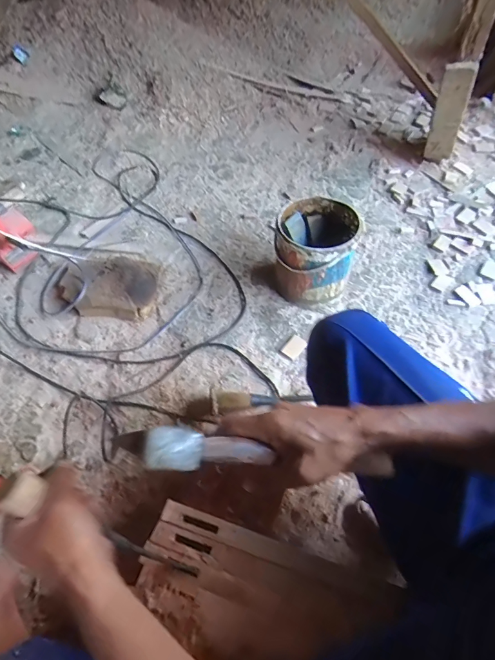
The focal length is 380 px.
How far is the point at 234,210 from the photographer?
1.124 metres

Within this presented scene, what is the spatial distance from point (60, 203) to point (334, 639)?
3.908ft

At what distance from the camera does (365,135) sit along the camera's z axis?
128.6cm

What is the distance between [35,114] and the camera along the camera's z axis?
1.425 meters

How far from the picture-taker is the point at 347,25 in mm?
1563

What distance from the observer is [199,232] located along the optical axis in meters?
1.066

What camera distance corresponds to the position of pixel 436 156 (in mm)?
1190

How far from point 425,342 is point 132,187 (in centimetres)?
94.8

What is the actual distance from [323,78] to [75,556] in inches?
63.64

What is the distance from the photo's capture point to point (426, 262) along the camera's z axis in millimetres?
1005

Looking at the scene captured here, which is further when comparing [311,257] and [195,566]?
[311,257]

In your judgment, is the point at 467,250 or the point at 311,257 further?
the point at 467,250

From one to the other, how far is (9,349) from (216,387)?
1.580ft

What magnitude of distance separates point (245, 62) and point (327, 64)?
0.323m

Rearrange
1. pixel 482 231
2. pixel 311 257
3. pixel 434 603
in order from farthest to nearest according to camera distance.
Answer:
pixel 482 231
pixel 311 257
pixel 434 603

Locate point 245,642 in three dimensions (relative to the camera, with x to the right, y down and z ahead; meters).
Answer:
(-0.003, 0.384, 0.469)

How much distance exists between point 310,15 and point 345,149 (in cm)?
68.2

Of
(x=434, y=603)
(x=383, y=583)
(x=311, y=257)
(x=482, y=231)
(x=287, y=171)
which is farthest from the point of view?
(x=287, y=171)

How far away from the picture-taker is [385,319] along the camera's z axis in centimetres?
90.8

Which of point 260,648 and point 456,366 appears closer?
point 260,648

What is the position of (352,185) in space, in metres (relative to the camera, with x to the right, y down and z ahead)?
(0.325, -0.447, 1.182)

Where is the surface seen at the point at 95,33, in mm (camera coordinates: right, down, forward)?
(-553, -1077, 1388)

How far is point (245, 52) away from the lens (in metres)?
1.441
